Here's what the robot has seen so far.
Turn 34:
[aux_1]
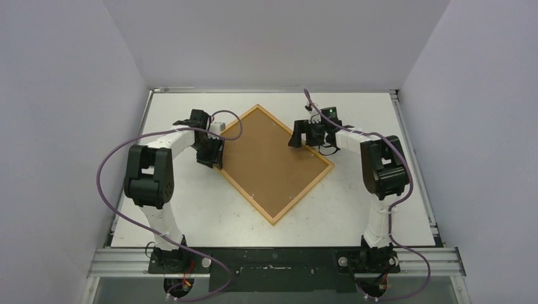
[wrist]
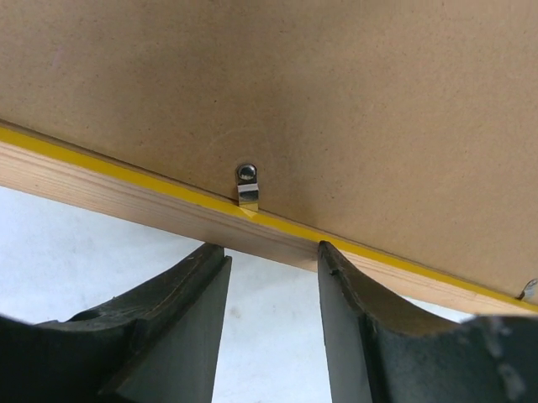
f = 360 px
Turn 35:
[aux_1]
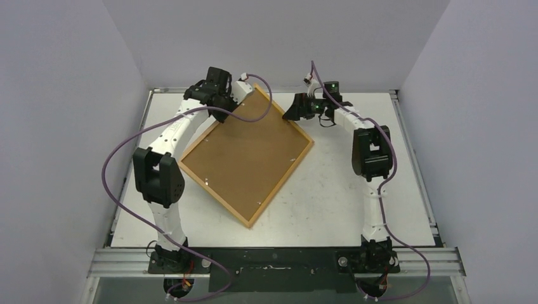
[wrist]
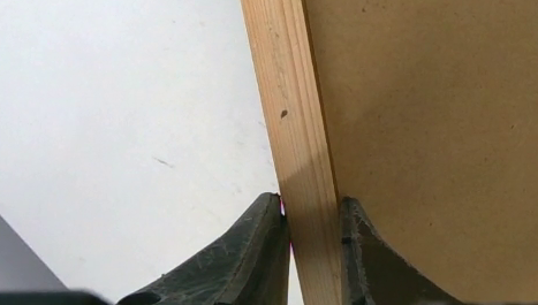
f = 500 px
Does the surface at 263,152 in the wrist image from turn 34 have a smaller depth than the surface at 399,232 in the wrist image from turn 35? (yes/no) yes
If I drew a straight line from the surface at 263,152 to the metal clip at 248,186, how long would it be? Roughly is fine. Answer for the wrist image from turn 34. 15 millimetres
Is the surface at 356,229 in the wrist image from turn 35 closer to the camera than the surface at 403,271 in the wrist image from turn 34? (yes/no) yes
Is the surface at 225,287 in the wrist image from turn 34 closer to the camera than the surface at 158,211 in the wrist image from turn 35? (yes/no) yes
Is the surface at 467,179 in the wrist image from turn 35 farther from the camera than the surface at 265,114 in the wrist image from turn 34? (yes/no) yes
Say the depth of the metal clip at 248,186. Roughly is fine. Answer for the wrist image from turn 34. 143 millimetres
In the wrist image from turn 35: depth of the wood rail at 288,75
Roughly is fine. 129 millimetres
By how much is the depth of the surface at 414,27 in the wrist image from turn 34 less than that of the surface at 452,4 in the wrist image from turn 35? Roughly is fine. 20 millimetres
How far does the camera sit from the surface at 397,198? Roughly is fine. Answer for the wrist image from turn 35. 160 millimetres
